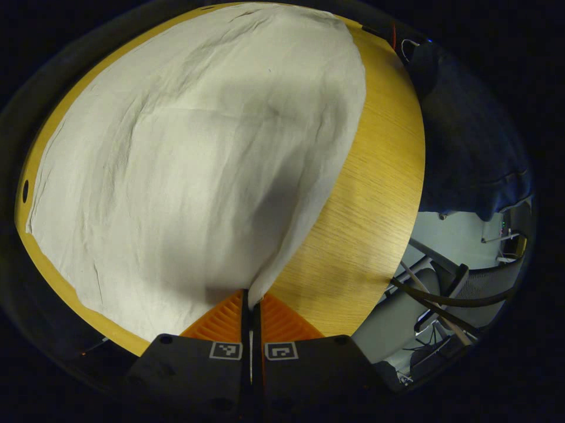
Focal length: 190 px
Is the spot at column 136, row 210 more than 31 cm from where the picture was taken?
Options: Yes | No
No
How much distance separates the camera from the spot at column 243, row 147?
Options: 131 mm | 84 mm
131 mm
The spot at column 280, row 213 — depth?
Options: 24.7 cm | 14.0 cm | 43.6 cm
14.0 cm
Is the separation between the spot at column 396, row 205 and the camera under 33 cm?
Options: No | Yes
Yes
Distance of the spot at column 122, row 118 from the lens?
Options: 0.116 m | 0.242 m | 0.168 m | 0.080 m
0.116 m
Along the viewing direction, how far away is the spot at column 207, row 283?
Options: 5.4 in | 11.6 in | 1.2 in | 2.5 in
5.4 in
